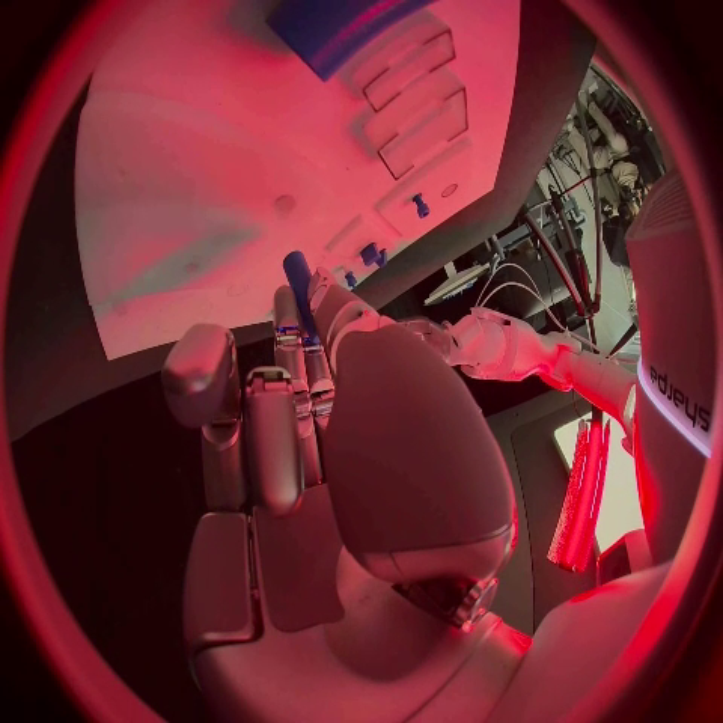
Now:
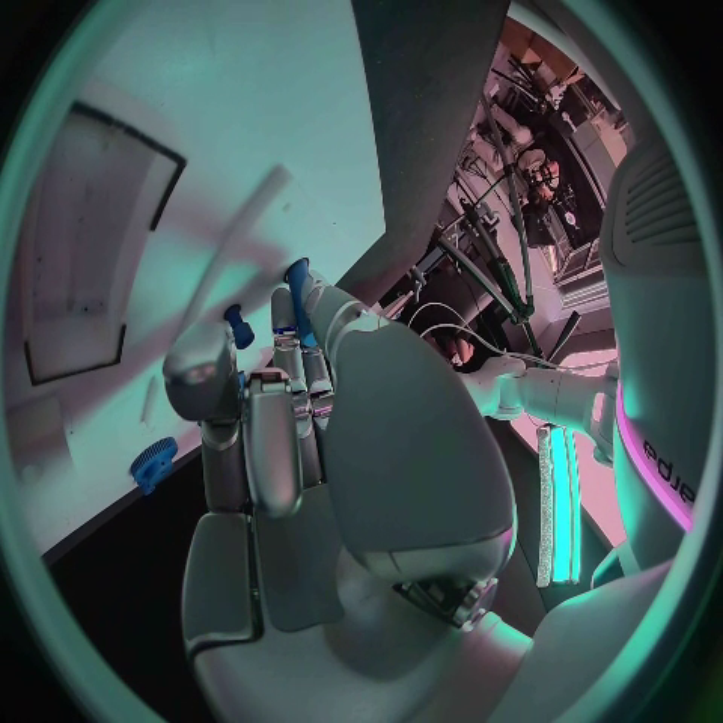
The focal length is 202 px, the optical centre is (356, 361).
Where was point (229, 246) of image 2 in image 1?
[438, 162]
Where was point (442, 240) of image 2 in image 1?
[528, 216]
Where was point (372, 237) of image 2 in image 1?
[485, 191]
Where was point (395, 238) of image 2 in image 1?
[496, 199]
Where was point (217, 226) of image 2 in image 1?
[439, 150]
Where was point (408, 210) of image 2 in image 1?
[510, 181]
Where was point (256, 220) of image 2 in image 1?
[454, 156]
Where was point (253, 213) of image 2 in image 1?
[453, 152]
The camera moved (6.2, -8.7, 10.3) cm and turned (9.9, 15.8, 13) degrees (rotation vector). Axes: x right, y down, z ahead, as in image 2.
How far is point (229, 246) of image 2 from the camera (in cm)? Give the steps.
Match in image 1: (438, 162)
Lens distortion: too large to triangulate
Depth by eye ≈ 8.2 cm
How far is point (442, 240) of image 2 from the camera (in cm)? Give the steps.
Match in image 1: (528, 216)
Lens distortion: too large to triangulate
Depth by eye ≈ 52.6 cm
